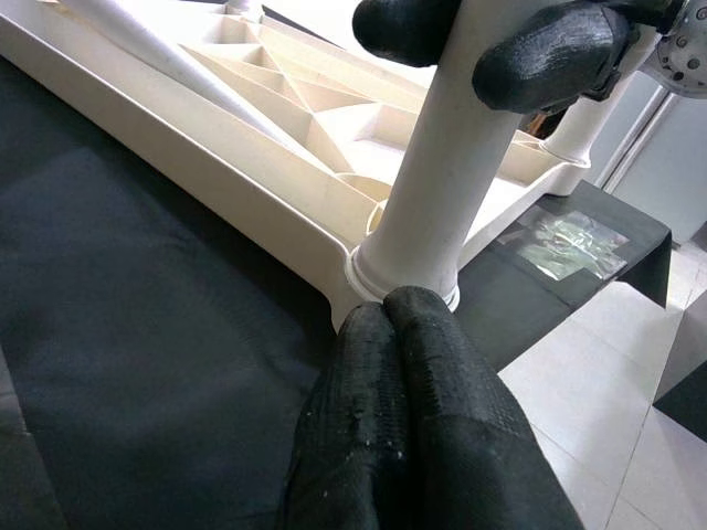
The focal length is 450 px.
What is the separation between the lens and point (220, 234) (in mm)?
245

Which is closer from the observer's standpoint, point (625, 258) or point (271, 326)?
point (271, 326)

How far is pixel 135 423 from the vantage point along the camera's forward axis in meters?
0.16

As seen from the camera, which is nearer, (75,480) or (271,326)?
(75,480)

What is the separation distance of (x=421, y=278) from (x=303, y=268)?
0.225 ft

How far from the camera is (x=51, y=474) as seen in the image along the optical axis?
139 mm

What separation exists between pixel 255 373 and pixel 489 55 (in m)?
0.14

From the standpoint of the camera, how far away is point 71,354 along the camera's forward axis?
17.0 cm

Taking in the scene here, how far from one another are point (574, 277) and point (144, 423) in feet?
0.96

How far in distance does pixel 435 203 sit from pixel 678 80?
0.19 meters

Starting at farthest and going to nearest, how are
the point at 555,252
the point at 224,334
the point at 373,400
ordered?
the point at 555,252 > the point at 224,334 > the point at 373,400

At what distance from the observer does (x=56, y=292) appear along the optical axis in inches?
7.46

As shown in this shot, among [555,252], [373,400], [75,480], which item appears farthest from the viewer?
[555,252]

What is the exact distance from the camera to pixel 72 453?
146mm

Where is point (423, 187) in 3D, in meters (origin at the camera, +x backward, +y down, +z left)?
(-0.170, -0.029, -0.025)

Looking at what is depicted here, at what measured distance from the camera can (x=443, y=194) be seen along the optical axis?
169 mm

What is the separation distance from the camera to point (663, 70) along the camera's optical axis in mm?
260

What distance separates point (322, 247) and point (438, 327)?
0.14m

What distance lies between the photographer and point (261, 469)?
15.9cm

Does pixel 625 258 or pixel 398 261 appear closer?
pixel 398 261

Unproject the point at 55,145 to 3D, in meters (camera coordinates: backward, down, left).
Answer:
(-0.268, -0.071, 0.181)

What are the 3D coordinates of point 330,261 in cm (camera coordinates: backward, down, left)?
(-21.0, -0.1, 1.3)

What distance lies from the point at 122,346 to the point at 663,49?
0.32 m
